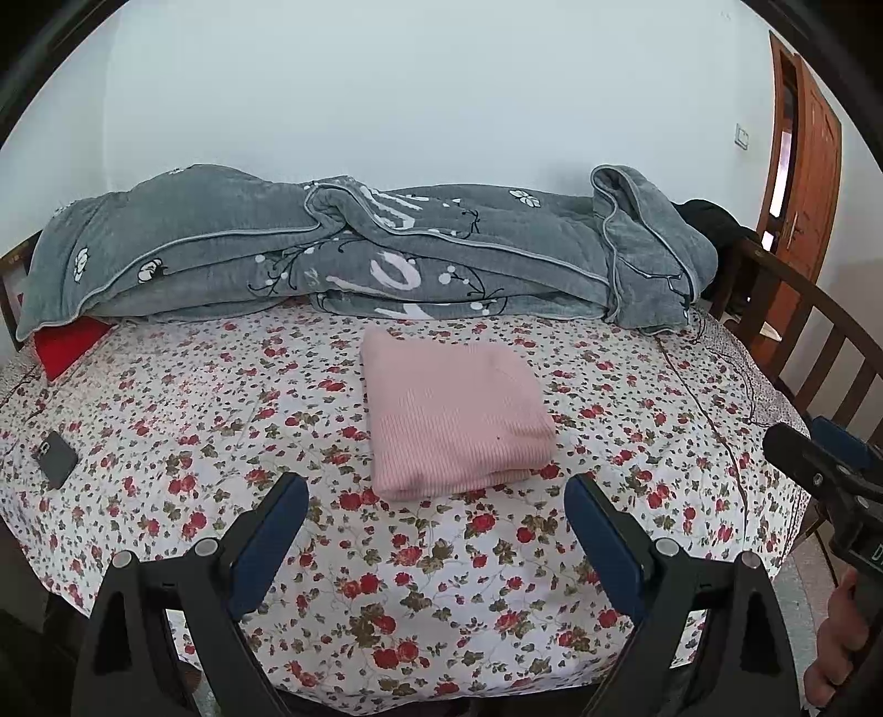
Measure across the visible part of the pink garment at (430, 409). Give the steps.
Physical size ≈ 20.9 cm
Opposite edges: (367, 415), (543, 399)
Size in pixels = √((543 - 367)² + (415 - 399)²) = 177 px
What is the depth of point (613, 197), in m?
0.624
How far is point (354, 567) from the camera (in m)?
0.276
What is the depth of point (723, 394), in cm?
50.9
